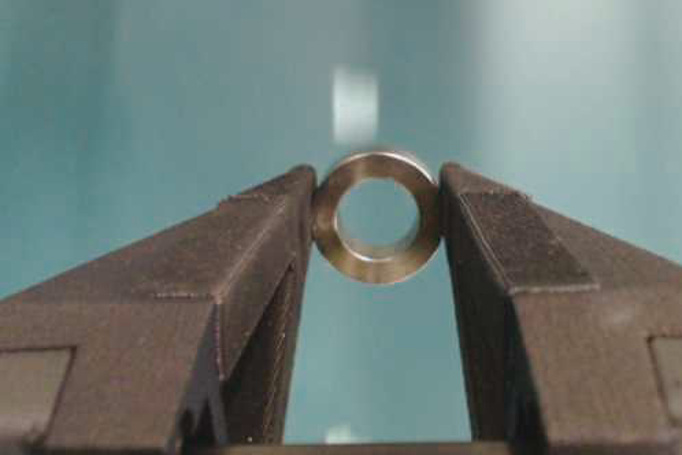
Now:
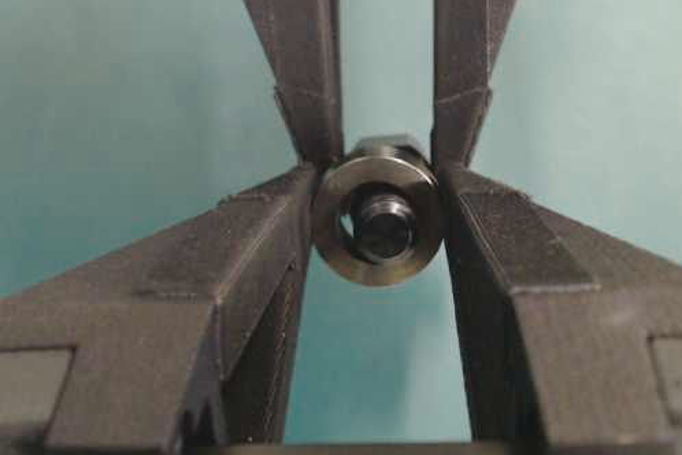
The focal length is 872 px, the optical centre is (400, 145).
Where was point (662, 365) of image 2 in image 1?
on the gripper
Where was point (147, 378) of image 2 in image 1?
on the gripper
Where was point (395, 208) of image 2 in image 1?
moved
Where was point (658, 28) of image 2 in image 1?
out of view
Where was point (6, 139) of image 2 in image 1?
out of view
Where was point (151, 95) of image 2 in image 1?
out of view
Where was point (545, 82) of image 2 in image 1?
out of view
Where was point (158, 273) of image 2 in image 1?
on the gripper
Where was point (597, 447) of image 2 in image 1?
on the gripper
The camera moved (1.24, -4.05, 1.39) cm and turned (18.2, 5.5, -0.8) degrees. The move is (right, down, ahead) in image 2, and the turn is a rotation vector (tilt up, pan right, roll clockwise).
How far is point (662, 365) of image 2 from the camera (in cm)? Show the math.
Same point in image 1: it moves with the camera, so can't triangulate
Estimated depth ≈ 7.3 cm
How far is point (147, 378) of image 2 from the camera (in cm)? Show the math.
Same point in image 1: it moves with the camera, so can't triangulate
Estimated depth ≈ 7.2 cm
